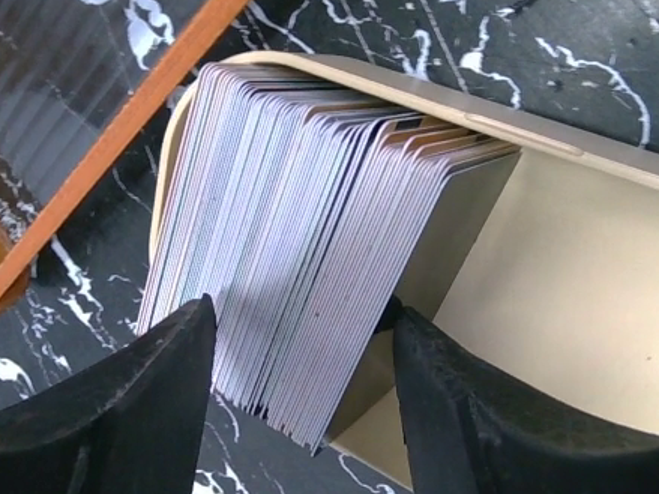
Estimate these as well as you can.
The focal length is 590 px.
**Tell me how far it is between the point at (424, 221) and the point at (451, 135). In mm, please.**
29 mm

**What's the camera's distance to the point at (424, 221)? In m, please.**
0.125 m

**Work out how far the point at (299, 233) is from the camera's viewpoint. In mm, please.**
137 mm

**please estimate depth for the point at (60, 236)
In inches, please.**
10.7 in

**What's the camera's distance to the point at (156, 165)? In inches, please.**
9.1 in

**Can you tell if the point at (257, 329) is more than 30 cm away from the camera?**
No

